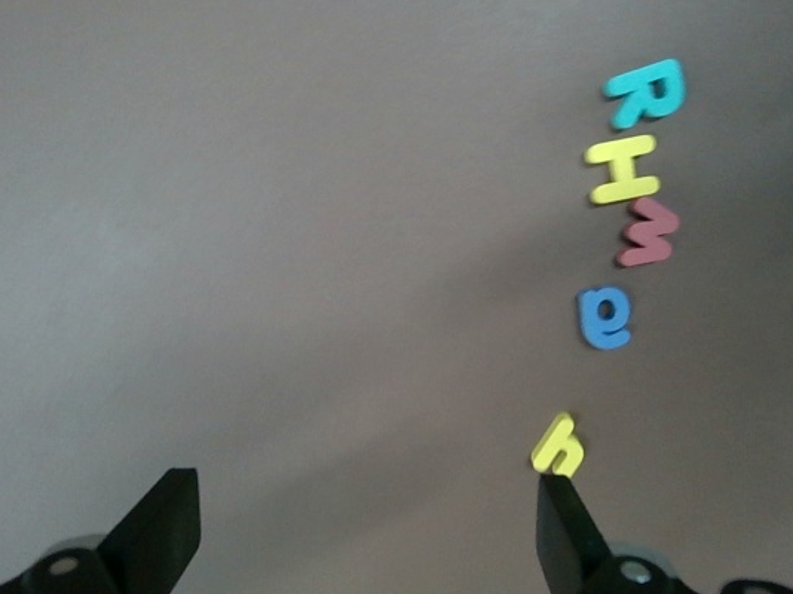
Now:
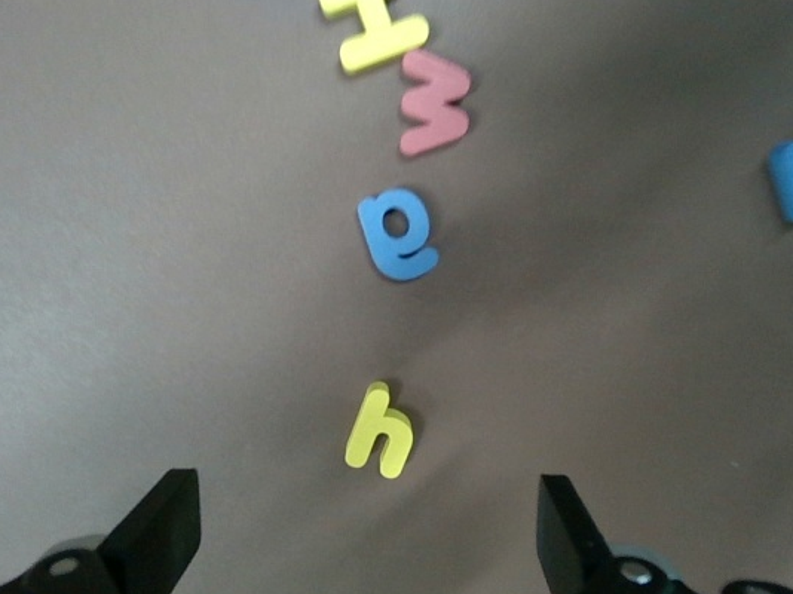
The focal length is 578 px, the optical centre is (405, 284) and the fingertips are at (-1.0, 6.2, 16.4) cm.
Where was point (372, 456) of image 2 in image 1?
[552, 464]
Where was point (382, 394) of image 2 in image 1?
[568, 423]
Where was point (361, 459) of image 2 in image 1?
[544, 465]
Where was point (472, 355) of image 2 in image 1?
[636, 407]
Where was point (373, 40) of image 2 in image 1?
[619, 187]
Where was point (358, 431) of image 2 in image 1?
[547, 445]
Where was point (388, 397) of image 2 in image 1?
[572, 426]
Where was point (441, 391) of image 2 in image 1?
[608, 428]
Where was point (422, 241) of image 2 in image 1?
[621, 325]
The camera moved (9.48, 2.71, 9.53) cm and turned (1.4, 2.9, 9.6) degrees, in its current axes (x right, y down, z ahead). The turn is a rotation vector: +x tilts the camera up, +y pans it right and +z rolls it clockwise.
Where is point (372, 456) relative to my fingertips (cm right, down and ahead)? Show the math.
Match in image 1: (552, 464)
Lens distortion: small
Corrected for the turn = (552, 464) rotated by (-1.4, -2.9, -9.6) degrees = (551, 453)
Shift in x = 551 - 372 = 179 px
Pixels from centre = 551 - 405 = 146 px
Depth = (focal length * move right - pixels from centre * move ahead) / shift = (578 * 9.48 - 146 * 9.53) / 179 = (5479.44 - 1391.38) / 179 = 4088.06 / 179 = 22.8 cm
Right of the camera = (x - centre x) * depth / focal length = (372 - 405) * 22.8 / 578 = -1.3 cm
Down from the camera = (y - centre y) * depth / focal length = (456 - 284) * 22.8 / 578 = 6.8 cm
Offset = (right, down, depth) - fingertips = (-1.3, 6.8, 22.8) - (-1.0, 6.2, 16.4) = (-0.3, 0.6, 6.4) cm
Between the fingers? no
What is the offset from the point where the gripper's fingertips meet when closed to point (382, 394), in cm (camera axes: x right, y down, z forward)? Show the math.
Match in image 1: (568, 423)
Lens distortion: small
Corrected for the turn = (568, 423) rotated by (-1.4, -2.9, -9.6) degrees = (560, 409)
Shift in x = 560 - 382 = 178 px
Pixels from centre = 560 - 405 = 155 px
Depth = (focal length * move right - pixels from centre * move ahead) / shift = (578 * 9.48 - 155 * 9.53) / 178 = (5479.44 - 1477.15) / 178 = 4002.29 / 178 = 22.5 cm
Right of the camera = (x - centre x) * depth / focal length = (382 - 405) * 22.5 / 578 = -0.9 cm
Down from the camera = (y - centre y) * depth / focal length = (394 - 284) * 22.5 / 578 = 4.3 cm
Offset = (right, down, depth) - fingertips = (-0.9, 4.3, 22.5) - (-1.0, 6.2, 16.4) = (0.1, -1.9, 6.1) cm
Between the fingers? no
